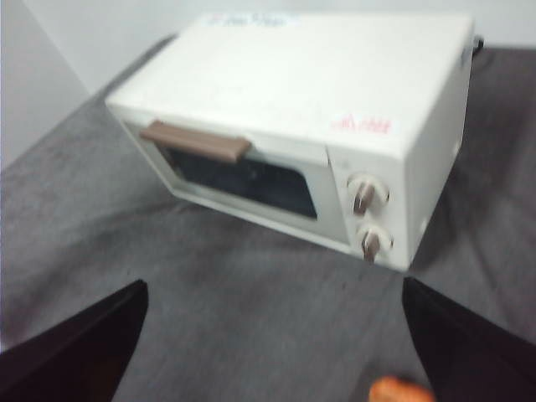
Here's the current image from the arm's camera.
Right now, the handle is 256 mm from the gripper tips.
